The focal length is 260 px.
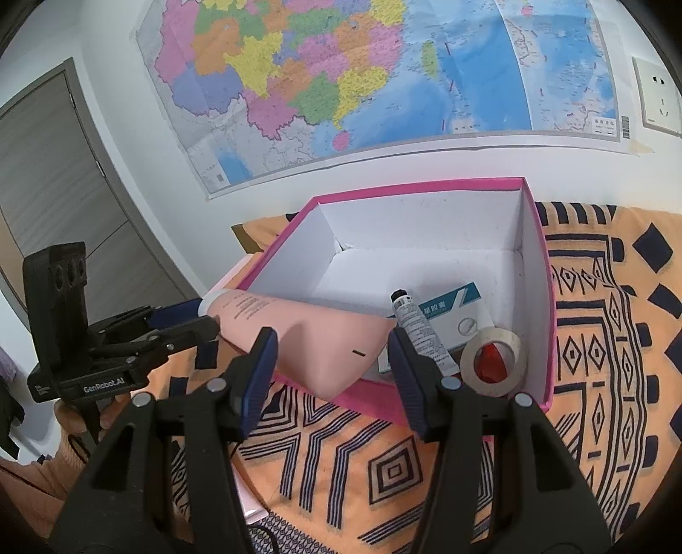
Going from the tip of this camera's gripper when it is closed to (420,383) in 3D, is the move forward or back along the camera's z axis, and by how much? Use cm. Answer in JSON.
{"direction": "back", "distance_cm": 5.4}

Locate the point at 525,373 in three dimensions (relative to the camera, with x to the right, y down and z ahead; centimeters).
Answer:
(15.4, 8.3, 15.2)

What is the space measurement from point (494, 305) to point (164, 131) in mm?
888

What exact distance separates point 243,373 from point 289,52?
1.359ft

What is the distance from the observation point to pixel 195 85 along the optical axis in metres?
0.417

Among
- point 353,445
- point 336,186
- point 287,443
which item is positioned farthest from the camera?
point 336,186

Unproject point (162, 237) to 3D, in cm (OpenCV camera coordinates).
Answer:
(-90.8, -16.8, 119.9)

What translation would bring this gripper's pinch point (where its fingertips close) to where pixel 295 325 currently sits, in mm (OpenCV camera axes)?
(-20, -7, 6)

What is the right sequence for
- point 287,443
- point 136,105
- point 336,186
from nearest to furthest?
point 287,443, point 336,186, point 136,105

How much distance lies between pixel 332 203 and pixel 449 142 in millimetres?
185

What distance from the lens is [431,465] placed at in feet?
0.514

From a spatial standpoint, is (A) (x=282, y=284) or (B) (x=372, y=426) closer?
(B) (x=372, y=426)

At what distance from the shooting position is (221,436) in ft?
0.192

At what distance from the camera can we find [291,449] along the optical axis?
213mm

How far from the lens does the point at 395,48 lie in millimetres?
227

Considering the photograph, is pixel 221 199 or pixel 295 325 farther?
pixel 221 199

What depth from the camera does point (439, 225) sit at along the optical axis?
0.315 metres

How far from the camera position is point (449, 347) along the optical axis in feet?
0.679

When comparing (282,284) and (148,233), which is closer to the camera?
(282,284)

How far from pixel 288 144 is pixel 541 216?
40.8cm

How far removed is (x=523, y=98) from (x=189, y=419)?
14.53 inches

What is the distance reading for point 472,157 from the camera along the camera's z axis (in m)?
0.278

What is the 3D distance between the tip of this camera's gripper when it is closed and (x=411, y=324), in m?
0.120

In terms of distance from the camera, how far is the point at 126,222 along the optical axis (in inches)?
40.95

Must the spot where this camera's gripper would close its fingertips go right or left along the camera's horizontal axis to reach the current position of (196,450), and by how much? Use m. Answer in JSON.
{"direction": "left", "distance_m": 0.034}

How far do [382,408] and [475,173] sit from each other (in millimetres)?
296

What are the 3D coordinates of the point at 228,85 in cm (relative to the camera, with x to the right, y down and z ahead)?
(-19.7, -35.0, 38.5)
